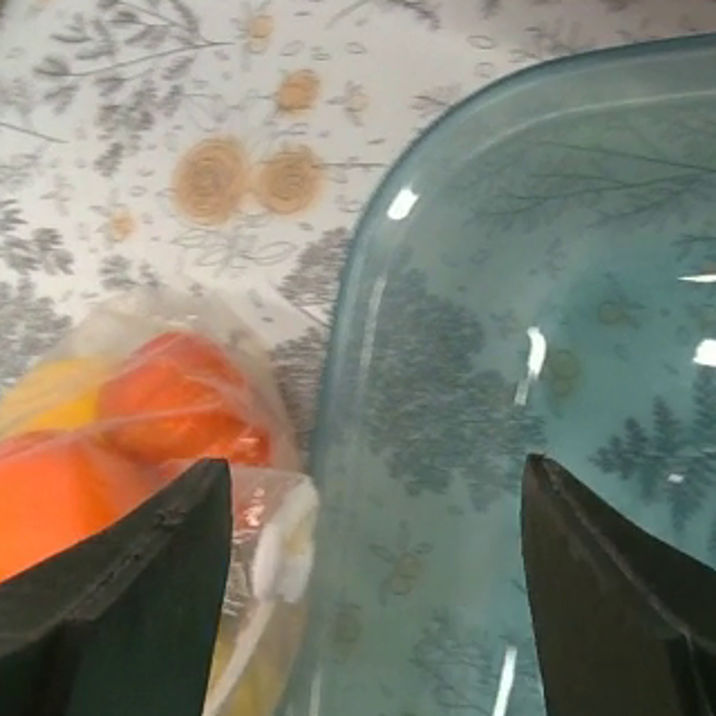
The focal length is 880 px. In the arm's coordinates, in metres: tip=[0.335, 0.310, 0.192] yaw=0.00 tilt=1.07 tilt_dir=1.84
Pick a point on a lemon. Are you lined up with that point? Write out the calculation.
Lemon: pixel (57, 394)
Where the gripper would land if it went straight down: (599, 486)
Offset right in the picture ≈ -0.188 m
Offset up in the picture ≈ 0.034 m
Picture right, in the arm's axes = (cos(yaw), sin(yaw)) = (cos(0.00), sin(0.00)) = (1.000, 0.000)
Picture up, in the arm's axes = (-sin(yaw), cos(yaw)) = (0.000, 1.000)
Move = offset right × picture right + offset up × picture up = -0.188 × (1.000, 0.000) + 0.034 × (0.000, 1.000) = (-0.188, 0.034) m
Goal = tip + move = (0.335, 0.310) + (-0.188, 0.034) = (0.147, 0.344) m
Length of the move = √((-0.188)² + 0.034²) = 0.191 m
Lined up (within 0.02 m)? 0.191 ≥ 0.02, so no
